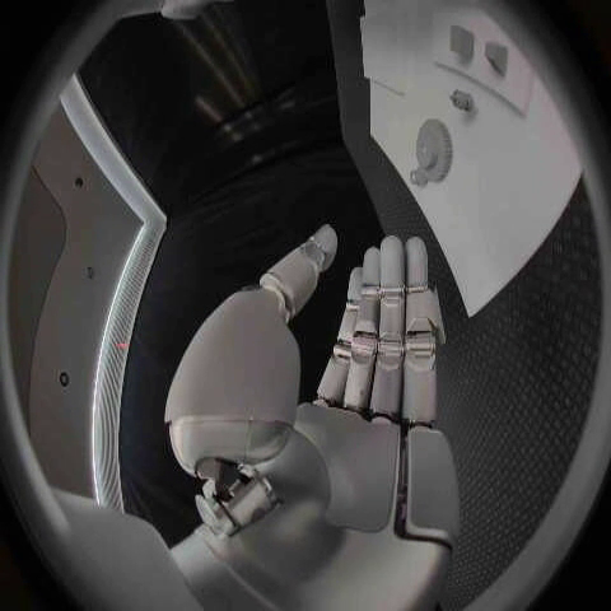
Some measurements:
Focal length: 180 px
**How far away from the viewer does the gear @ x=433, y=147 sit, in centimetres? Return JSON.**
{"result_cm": 12}

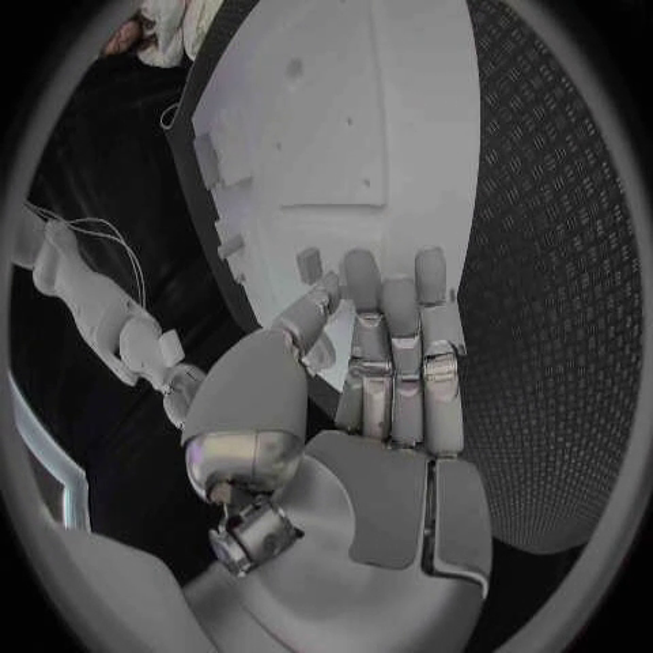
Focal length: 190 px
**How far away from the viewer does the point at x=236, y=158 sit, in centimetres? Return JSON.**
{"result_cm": 15}

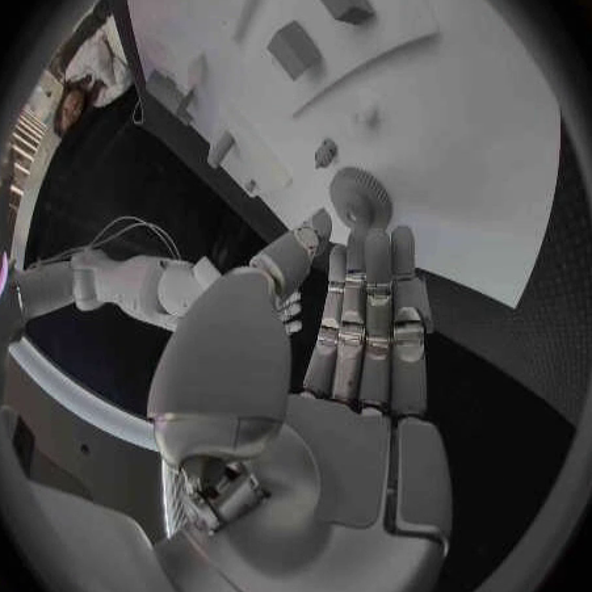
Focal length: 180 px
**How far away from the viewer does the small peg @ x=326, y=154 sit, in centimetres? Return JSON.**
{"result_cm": 12}

